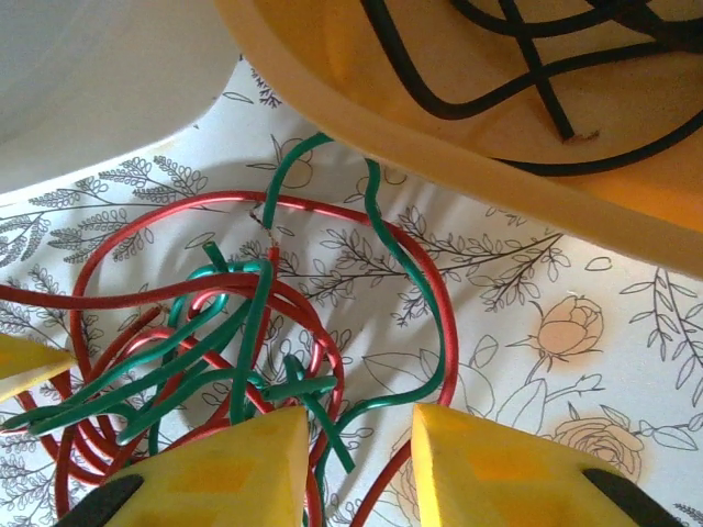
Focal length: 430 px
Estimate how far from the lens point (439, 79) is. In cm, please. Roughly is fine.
12 cm.
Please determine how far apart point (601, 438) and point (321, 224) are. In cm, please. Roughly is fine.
10 cm.
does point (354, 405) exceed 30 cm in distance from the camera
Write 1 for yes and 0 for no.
0
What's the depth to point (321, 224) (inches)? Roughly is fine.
5 in.
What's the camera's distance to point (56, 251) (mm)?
143 mm.
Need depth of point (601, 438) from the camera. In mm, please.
124 mm.
